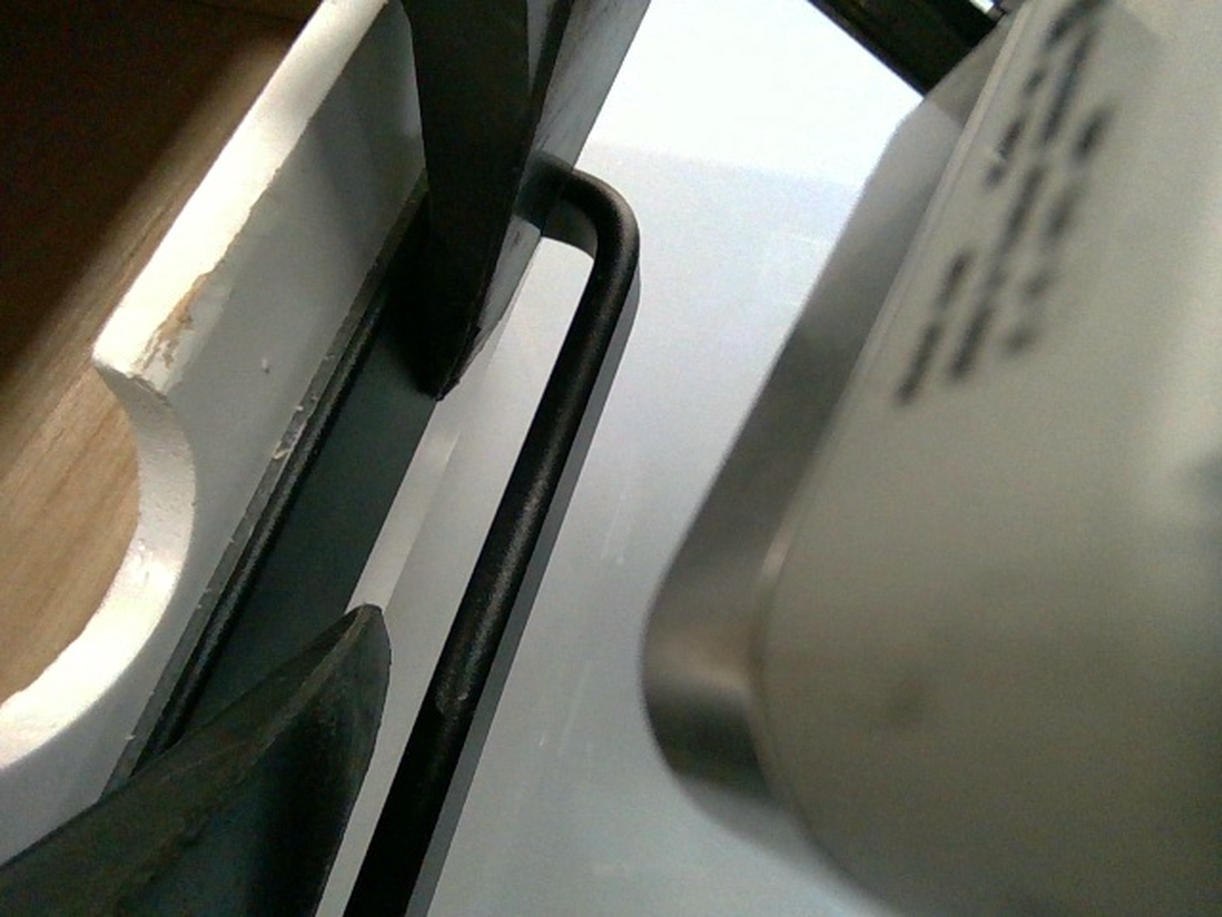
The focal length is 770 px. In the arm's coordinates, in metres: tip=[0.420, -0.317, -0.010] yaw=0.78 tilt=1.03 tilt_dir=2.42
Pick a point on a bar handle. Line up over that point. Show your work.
Bar handle: at (535, 495)
Going straight down, the gripper lands at: (676, 629)
Gap right in the image ≈ -0.018 m
Gap up in the image ≈ 0.014 m
Image right, in the arm's axes = (cos(yaw), sin(yaw)) = (cos(0.78), sin(0.78)) = (0.711, 0.703)
Image up, in the arm's axes = (-sin(yaw), cos(yaw)) = (-0.703, 0.711)
Move = gap right · image right + gap up · image up = -0.018 · (0.711, 0.703) + 0.014 · (-0.703, 0.711) = (-0.023, -0.003) m
Target = tip + move = (0.420, -0.317) + (-0.023, -0.003) = (0.397, -0.320) m
Length of the move = √((-0.023)² + (-0.003)²) = 0.023 m
Lined up to begin with (within 0.02 m)? 0.023 ≥ 0.02, so no
